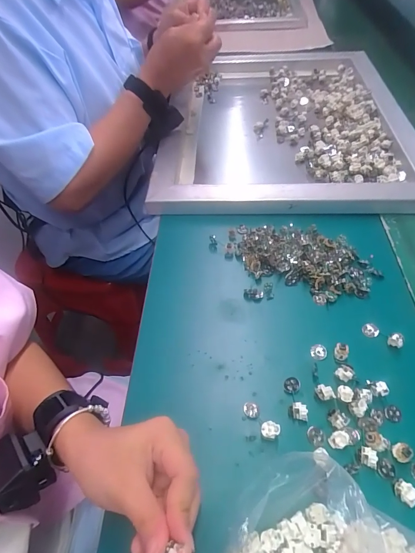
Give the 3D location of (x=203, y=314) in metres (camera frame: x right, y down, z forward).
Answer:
(-0.005, 0.043, 0.376)

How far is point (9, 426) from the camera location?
30.9cm

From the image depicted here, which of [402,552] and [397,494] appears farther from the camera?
[397,494]

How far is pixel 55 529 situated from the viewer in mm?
356

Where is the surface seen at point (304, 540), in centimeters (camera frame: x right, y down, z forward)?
(7.1, 19.4, 24.6)

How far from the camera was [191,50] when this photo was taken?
464 millimetres

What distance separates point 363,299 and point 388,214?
15.4 centimetres

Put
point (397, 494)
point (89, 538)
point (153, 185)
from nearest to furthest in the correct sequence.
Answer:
point (397, 494)
point (89, 538)
point (153, 185)

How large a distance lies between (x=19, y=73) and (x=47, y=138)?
7.2cm

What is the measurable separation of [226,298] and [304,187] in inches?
7.93

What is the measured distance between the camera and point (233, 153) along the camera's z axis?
0.59m

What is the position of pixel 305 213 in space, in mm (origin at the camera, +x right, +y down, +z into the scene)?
(137, -88, 468)

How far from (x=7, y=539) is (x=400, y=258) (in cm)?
48.4

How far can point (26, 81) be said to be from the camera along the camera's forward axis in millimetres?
394

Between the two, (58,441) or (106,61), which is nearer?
(58,441)

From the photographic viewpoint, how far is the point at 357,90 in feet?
2.12

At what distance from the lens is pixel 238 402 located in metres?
0.32

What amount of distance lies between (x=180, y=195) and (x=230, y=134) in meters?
0.22

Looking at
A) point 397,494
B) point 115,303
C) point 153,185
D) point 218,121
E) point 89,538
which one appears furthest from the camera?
point 115,303

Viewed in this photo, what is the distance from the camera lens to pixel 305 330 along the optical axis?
0.36 m

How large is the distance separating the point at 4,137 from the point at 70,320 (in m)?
0.75

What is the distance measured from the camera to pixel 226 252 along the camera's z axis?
435 millimetres

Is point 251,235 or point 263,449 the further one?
point 251,235
